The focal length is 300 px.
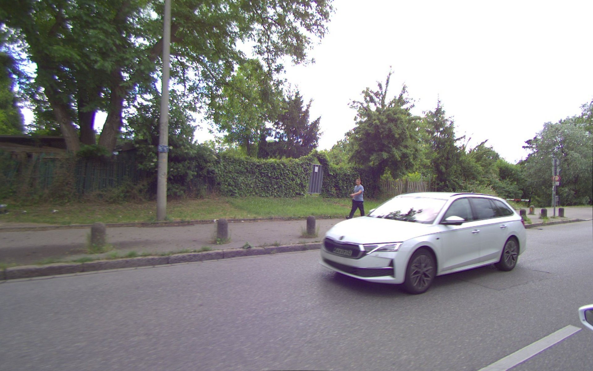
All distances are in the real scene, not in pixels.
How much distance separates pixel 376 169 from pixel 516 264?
15.3 meters

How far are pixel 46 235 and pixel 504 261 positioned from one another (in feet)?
34.1

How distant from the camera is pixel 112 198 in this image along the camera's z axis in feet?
36.6

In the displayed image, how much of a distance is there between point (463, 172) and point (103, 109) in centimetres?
2878

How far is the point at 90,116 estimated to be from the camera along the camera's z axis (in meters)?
11.8

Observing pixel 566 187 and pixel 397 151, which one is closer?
pixel 397 151

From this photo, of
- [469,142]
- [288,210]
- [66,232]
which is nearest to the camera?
[66,232]

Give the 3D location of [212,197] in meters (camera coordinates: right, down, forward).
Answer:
(-3.93, 0.43, 13.77)

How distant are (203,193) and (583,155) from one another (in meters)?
47.9

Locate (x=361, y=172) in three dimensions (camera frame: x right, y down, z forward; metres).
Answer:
(4.32, -1.03, 20.82)

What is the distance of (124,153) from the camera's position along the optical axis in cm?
1156

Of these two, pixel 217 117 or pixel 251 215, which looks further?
pixel 217 117

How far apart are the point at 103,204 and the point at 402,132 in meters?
16.8

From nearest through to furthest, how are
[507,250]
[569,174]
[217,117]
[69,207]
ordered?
[507,250]
[69,207]
[217,117]
[569,174]

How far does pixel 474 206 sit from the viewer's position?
6026 mm

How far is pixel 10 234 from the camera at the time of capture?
23.8 feet

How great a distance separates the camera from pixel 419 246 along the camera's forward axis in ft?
15.4

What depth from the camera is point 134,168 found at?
39.0 feet

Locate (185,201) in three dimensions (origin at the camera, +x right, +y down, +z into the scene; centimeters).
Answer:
(-473, 53, 1267)

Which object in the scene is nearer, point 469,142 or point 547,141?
point 469,142

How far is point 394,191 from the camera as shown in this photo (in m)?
23.7

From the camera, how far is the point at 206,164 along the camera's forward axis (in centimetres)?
1370

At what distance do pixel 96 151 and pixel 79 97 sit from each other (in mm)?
2091
